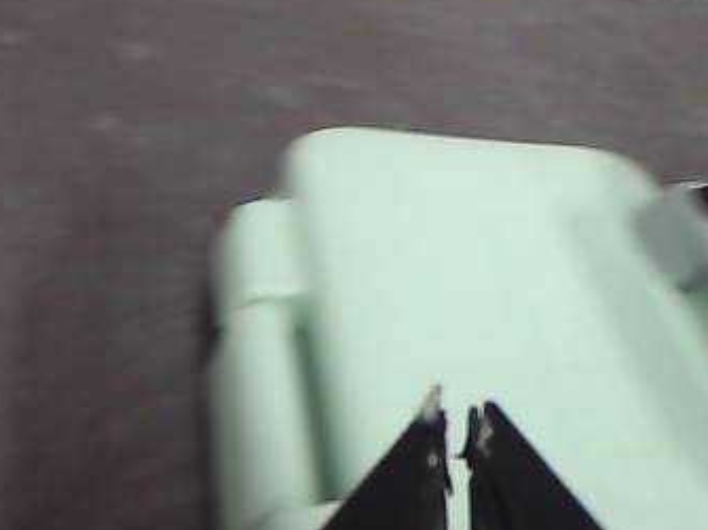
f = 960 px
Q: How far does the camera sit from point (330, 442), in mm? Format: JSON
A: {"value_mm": 289}
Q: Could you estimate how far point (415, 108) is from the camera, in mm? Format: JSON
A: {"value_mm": 573}
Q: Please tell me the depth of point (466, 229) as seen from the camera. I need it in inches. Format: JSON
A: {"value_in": 14.0}
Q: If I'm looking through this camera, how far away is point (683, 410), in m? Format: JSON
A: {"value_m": 0.309}
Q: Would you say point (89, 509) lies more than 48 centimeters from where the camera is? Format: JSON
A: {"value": false}
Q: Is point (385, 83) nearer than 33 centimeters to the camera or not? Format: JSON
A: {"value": false}
